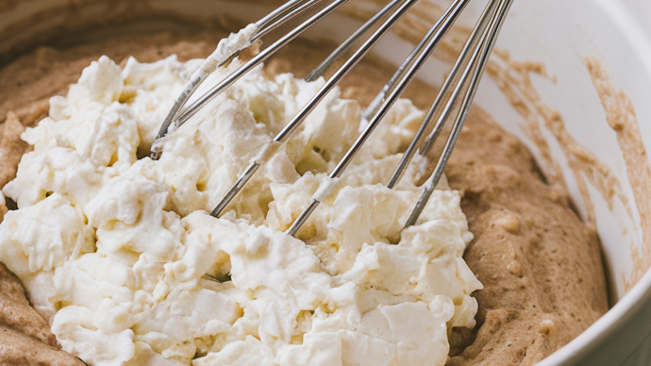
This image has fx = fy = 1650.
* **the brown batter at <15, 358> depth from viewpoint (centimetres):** 40.1
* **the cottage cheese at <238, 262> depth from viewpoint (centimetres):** 40.3
